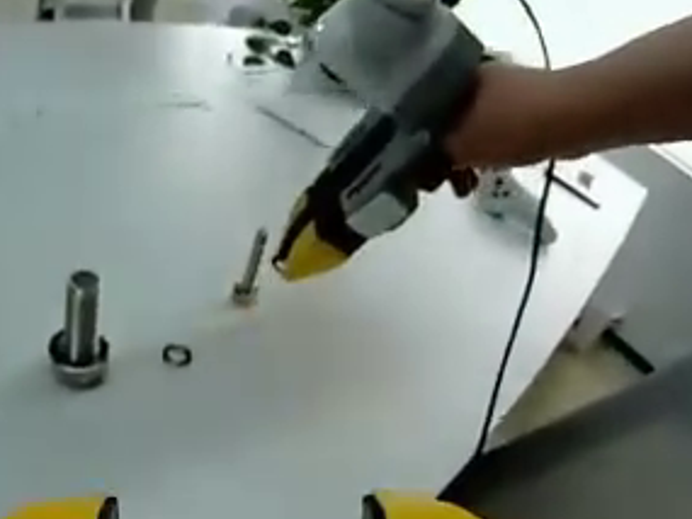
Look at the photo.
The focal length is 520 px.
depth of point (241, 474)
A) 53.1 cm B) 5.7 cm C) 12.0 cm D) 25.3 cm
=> D
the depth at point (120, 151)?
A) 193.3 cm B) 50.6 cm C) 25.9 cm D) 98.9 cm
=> B
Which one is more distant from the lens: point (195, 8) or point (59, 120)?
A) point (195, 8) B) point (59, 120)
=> A
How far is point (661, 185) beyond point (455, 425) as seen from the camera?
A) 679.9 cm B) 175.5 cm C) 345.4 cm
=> B
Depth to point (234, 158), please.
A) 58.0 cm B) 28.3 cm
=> A
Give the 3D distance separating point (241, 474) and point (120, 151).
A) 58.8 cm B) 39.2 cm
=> B
